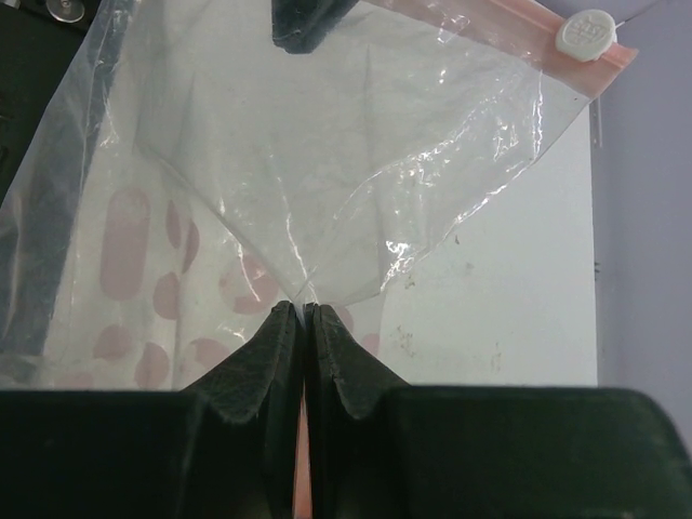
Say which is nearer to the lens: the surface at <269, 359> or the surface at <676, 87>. the surface at <269, 359>
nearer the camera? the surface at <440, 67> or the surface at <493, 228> the surface at <440, 67>
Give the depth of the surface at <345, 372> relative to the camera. about 90mm
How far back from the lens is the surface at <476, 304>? about 596mm
